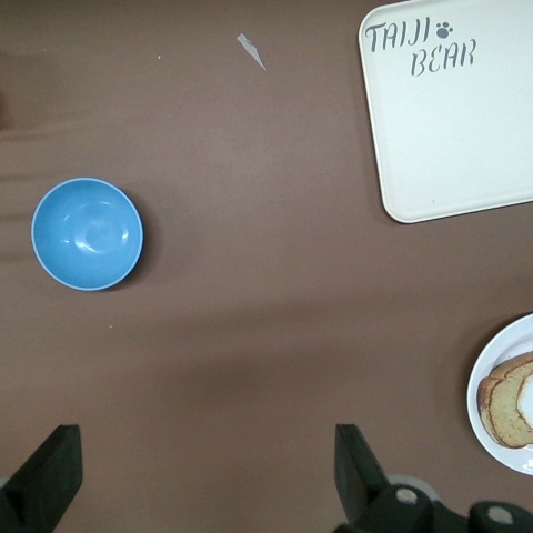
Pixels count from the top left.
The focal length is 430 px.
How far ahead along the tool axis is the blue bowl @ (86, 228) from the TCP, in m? 0.40
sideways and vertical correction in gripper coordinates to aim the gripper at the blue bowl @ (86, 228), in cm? left: 18, up: 8
